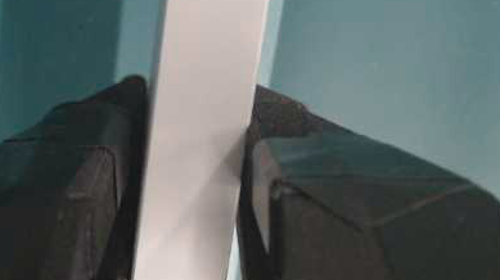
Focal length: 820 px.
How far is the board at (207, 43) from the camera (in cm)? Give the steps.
True size: about 1.4 cm
Opposite edges: (162, 37), (259, 50)
Apparent size = sqrt((259 - 162)^2 + (50 - 37)^2) = 98 px
Depth = focal length * true size / apparent size = 820 * 1.4 / 98 = 11.7 cm
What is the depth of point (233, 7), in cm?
11.5
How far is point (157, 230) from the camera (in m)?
0.123
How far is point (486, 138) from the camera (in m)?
0.228
